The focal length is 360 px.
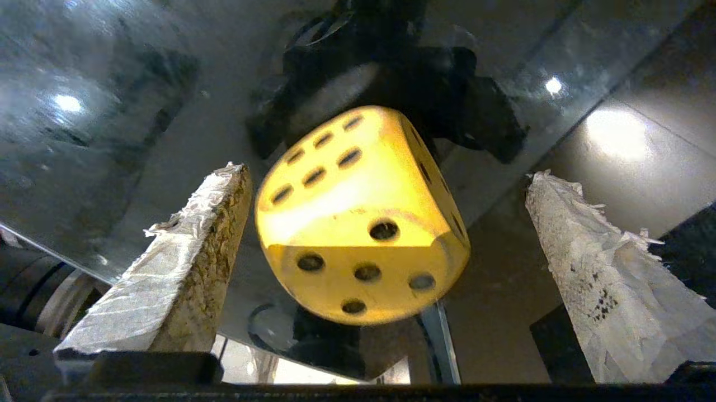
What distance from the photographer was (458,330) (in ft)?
0.67

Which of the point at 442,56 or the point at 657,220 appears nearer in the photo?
the point at 442,56

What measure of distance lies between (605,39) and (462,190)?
0.07 meters

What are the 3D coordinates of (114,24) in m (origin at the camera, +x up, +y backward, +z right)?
(0.058, -0.116, -0.080)

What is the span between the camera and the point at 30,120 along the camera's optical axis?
130 mm

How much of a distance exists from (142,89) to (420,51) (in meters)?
0.10

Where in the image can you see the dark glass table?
(112, 111)

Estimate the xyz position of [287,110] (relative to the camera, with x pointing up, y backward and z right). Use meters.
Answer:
(0.035, -0.136, -0.027)

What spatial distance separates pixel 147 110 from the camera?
13.6cm

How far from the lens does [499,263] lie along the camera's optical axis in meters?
0.18

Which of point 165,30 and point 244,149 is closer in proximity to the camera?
point 165,30

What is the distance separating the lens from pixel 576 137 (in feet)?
0.46

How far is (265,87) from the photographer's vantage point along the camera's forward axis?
5.14 inches

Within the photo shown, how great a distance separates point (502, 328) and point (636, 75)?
0.14 metres

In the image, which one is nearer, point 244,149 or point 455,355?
point 244,149

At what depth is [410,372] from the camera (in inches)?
8.59

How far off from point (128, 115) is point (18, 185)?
0.184 ft

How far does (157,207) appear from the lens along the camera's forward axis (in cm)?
16.0
